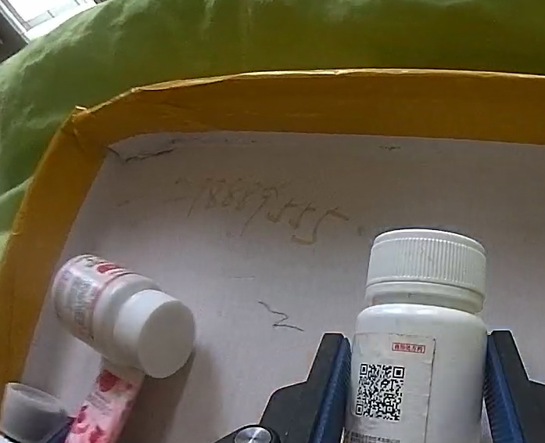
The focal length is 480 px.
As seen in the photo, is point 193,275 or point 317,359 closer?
point 317,359

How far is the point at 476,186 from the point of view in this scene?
0.477 ft

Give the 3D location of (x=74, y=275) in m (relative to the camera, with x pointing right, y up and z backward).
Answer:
(-0.083, -0.021, -0.186)

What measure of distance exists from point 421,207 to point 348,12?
76 mm

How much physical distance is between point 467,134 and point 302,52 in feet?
0.242

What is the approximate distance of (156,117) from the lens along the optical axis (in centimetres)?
21.2

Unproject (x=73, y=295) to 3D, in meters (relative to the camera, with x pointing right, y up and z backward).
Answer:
(-0.081, -0.028, -0.180)

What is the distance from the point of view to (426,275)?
0.103 m

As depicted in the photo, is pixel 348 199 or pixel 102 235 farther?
pixel 102 235

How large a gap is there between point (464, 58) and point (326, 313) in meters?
0.098

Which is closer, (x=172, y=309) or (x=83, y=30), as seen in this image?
(x=172, y=309)

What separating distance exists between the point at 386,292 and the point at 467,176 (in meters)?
0.064

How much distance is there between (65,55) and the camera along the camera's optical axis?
0.817 ft

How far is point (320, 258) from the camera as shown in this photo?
0.550 ft

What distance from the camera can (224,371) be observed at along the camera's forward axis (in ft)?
0.561

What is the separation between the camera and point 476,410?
0.317 ft

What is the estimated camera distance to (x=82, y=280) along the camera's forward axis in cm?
18.2
